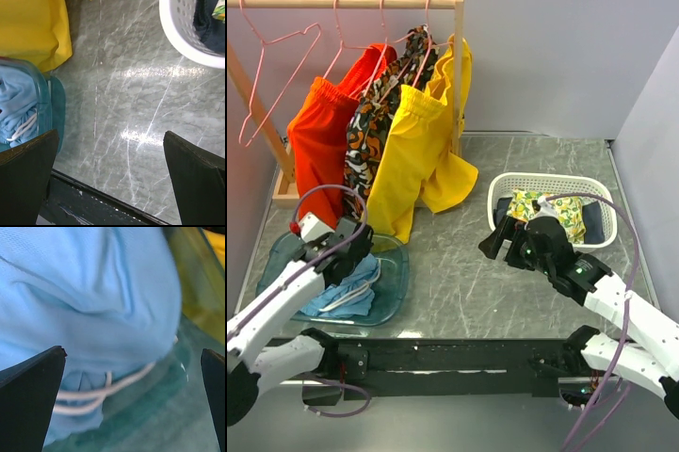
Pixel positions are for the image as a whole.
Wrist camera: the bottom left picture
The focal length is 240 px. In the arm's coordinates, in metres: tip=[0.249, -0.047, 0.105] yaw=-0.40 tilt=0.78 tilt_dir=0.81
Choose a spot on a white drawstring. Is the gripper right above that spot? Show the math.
White drawstring: at (99, 390)
Spot straight below the gripper: (116, 337)
Offset right in the image ≈ -0.012 m
Offset up in the image ≈ -0.052 m
Image right, in the arm's axes = (cos(yaw), sin(yaw)) = (cos(-0.40), sin(-0.40)) = (0.921, -0.389)
Image up, in the arm's axes = (-sin(yaw), cos(yaw)) = (0.389, 0.921)
Move = offset right × image right + offset up × image up = -0.012 × (0.921, -0.389) + (-0.052) × (0.389, 0.921) = (-0.031, -0.043) m
Target = tip + move = (0.249, -0.047) + (-0.031, -0.043) = (0.218, -0.090) m
Distance to move = √((-0.031)² + (-0.043)²) = 0.053 m
Lined up (within 0.02 m)? 0.053 ≥ 0.02, so no
